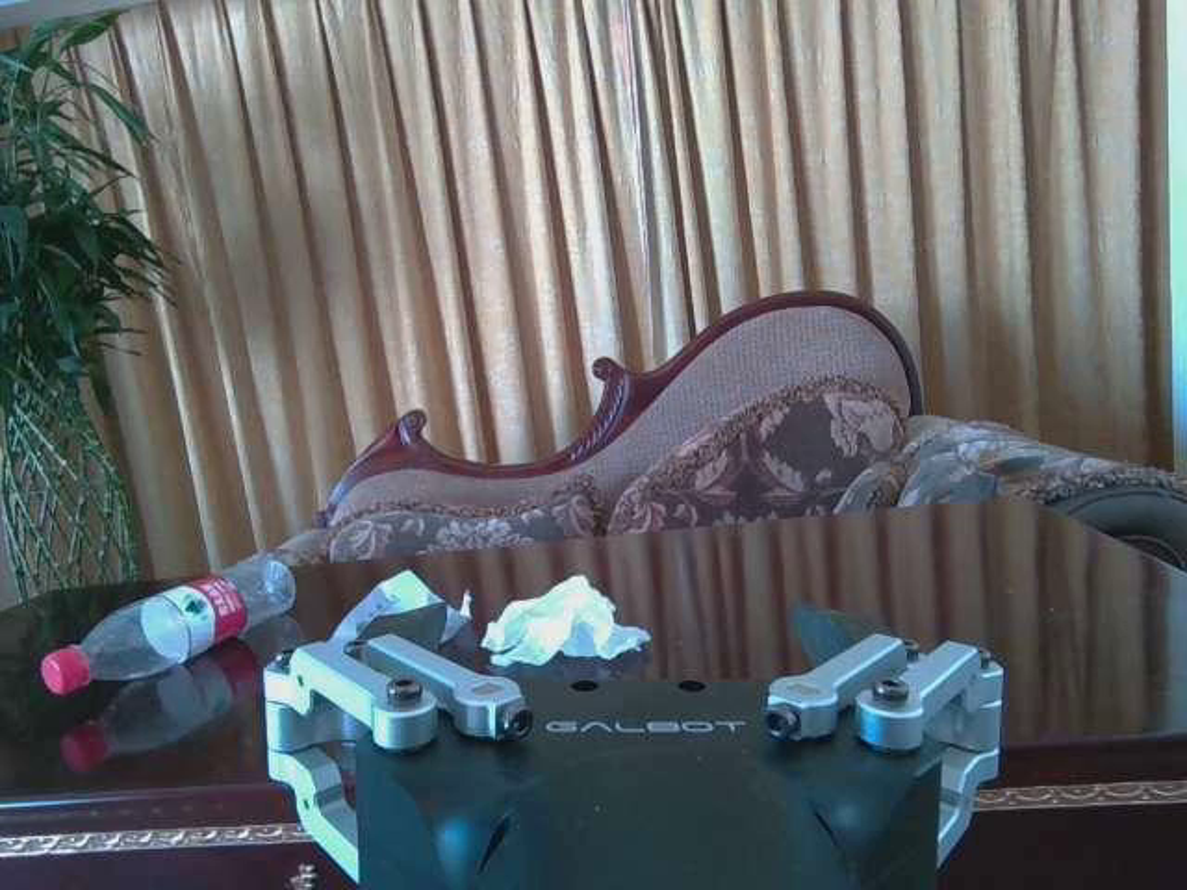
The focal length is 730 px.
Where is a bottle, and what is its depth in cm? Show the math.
Pixel: (158, 631)
Edges: (155, 596), (181, 662)
Size in pixels = sqrt((181 - 155)^2 + (662 - 596)^2) = 71 px
True size ≈ 5.9 cm
Distance = focal length * true size / size in pixels = 730 * 5.9 / 71 = 60.7 cm
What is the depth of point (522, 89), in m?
2.408
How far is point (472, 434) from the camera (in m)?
2.603
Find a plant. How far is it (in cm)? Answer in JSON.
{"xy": [76, 254], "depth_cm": 191.8}
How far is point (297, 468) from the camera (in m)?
2.721
